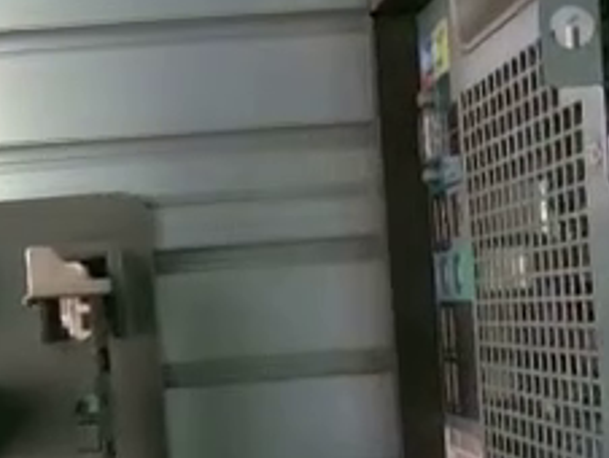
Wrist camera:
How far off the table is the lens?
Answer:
361 millimeters
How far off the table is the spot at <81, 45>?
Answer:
0 millimeters
